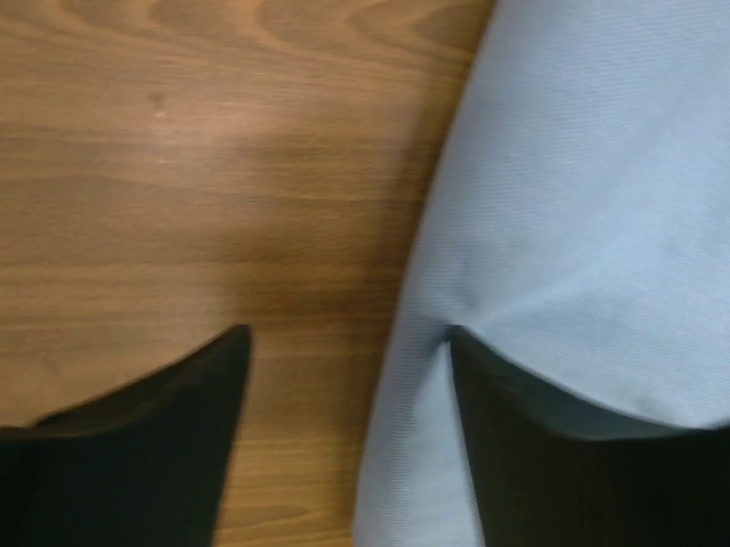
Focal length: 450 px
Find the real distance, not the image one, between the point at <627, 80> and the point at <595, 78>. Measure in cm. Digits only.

1.2

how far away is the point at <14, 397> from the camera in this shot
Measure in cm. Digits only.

17.8

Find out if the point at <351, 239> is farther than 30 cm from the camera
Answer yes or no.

No.

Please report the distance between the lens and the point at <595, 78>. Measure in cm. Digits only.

15.1

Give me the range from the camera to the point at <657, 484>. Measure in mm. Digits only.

46

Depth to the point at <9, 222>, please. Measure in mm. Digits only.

162

